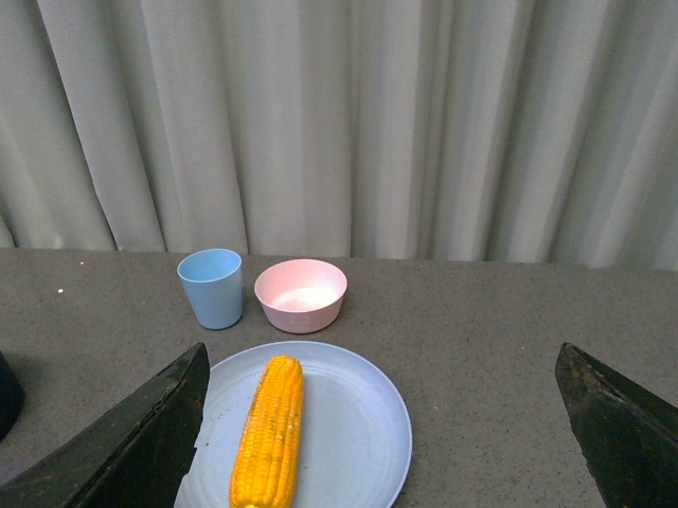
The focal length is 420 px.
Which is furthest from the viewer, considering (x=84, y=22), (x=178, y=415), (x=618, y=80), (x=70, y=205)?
(x=70, y=205)

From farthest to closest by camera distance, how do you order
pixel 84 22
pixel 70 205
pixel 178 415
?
pixel 70 205
pixel 84 22
pixel 178 415

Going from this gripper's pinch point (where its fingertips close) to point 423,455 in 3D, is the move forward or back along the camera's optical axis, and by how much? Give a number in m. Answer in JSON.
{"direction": "forward", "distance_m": 0.282}

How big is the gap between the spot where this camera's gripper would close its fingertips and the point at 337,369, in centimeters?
36.7

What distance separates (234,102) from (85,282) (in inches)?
13.92

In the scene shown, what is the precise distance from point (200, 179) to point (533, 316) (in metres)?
0.509

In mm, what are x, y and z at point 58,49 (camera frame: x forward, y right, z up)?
(531, -357, 267)

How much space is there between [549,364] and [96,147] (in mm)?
662

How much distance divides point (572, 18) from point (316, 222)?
42.9 cm

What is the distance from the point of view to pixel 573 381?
3.54 inches

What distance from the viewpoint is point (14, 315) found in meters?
0.570

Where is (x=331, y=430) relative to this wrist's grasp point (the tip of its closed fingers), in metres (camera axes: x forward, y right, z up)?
(0.297, -0.016, -0.139)

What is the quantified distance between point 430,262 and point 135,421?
2.075 ft

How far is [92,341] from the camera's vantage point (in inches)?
20.61

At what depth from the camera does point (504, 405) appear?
0.429 m

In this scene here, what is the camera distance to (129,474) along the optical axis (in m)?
0.067

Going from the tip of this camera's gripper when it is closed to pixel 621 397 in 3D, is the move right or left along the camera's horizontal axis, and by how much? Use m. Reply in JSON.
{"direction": "right", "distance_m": 0.044}

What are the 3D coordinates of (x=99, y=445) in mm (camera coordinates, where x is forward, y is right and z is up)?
(68, -39, -30)

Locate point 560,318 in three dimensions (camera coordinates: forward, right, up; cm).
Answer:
(55.2, 29.1, -7.8)

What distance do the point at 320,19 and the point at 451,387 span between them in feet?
1.523

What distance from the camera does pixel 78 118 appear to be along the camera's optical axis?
1.892 feet

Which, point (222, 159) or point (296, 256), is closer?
point (222, 159)

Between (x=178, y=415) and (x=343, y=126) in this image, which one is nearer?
(x=178, y=415)

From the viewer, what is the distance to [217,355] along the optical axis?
0.501 metres

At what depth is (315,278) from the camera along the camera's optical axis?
0.598 m

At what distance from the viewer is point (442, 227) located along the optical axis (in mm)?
699
